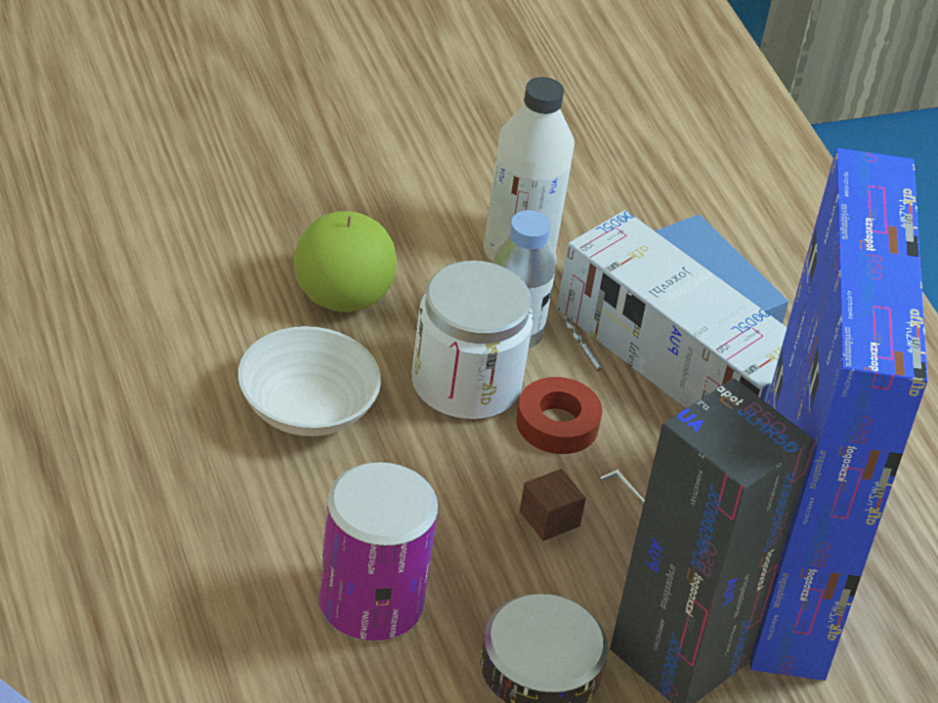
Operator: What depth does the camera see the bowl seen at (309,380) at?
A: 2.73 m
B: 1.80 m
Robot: B: 1.80 m
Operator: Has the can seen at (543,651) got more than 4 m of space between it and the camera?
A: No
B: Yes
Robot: A: No
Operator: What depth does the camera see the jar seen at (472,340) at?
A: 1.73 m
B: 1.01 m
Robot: A: 1.73 m
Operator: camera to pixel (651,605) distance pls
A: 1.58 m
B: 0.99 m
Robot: A: 1.58 m
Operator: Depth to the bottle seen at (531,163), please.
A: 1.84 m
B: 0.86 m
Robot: A: 1.84 m
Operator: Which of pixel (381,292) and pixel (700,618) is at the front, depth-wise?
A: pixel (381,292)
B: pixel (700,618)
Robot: B: pixel (700,618)
